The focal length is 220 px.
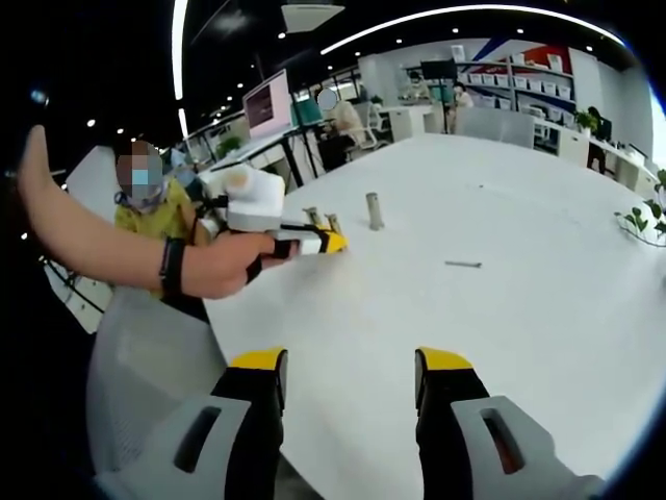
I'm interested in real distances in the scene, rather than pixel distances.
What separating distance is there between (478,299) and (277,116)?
0.841 meters

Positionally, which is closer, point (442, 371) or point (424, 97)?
point (442, 371)

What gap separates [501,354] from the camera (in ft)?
0.541

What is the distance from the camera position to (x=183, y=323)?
26.1 cm

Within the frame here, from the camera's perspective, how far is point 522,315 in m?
0.187

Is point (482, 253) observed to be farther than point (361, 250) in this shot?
No

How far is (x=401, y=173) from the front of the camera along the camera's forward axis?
22.87 inches

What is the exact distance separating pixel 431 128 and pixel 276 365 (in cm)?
416.0

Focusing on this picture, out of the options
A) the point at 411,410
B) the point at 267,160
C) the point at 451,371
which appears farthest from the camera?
the point at 267,160

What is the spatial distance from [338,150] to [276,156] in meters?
0.728

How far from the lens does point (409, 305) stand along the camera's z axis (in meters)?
0.248

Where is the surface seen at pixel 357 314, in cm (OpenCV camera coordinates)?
(1.6, 7.2, 25.8)

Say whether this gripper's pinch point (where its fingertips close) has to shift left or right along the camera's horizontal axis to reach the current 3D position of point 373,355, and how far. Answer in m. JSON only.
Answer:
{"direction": "right", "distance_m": 0.026}

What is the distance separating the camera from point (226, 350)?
250 millimetres

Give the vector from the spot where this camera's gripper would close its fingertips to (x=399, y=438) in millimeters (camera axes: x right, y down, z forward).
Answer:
(43, 96, 11)

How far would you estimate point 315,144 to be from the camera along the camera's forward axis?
2.102 m

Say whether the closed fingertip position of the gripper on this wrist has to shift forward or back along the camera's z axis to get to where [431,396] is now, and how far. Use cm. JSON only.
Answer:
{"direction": "back", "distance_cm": 5.9}

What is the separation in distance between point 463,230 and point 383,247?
14.1 cm

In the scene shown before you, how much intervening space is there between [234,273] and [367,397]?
0.618 ft

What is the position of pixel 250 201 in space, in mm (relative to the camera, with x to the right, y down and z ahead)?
(-103, -58, 221)

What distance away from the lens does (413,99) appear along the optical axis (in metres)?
3.649

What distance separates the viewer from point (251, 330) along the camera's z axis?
0.271m

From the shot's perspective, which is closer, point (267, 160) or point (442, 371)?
point (442, 371)

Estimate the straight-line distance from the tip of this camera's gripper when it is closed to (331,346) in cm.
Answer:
11.4

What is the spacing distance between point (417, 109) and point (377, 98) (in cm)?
99.5

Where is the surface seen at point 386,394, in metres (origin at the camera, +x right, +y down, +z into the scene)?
(0.040, 0.131, 0.174)

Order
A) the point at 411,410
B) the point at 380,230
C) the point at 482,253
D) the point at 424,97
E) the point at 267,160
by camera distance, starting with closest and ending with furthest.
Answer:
the point at 411,410
the point at 482,253
the point at 380,230
the point at 267,160
the point at 424,97
